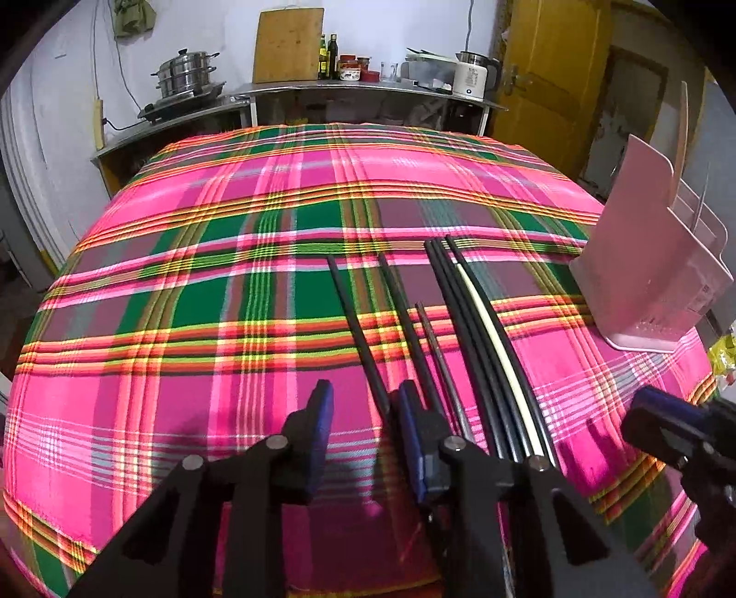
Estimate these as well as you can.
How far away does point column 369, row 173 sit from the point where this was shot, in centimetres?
25.2 centimetres

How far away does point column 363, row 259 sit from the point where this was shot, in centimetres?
18.2 centimetres

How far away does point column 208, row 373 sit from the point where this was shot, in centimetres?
12.7 centimetres

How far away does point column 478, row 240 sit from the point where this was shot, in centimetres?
20.5 centimetres

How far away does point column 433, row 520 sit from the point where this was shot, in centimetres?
9.3 centimetres

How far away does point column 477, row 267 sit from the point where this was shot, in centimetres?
18.7 centimetres

